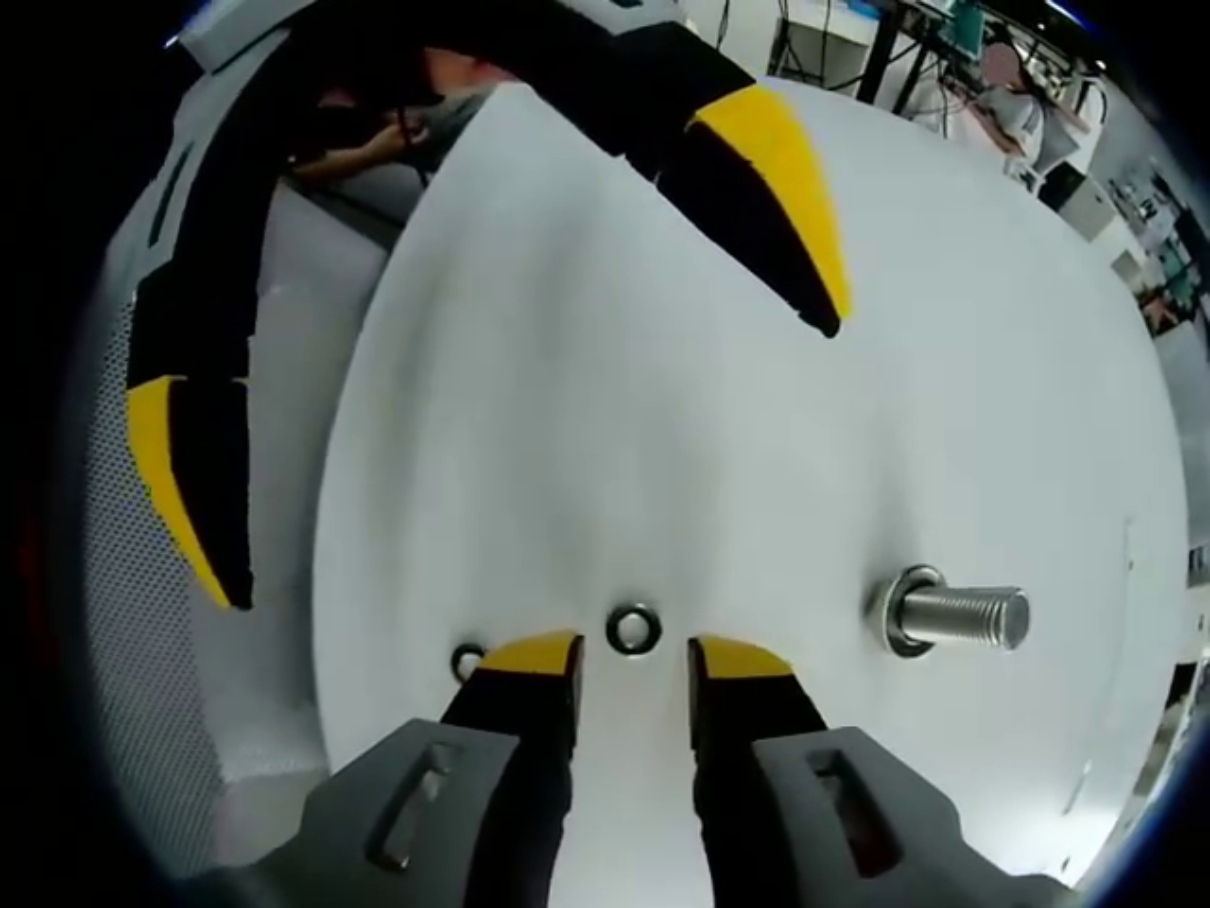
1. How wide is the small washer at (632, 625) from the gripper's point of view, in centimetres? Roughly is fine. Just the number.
2
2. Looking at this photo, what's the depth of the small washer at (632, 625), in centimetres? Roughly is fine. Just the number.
13
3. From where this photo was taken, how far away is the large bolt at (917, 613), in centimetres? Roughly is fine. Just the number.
10
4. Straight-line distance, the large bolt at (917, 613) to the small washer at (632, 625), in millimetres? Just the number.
100
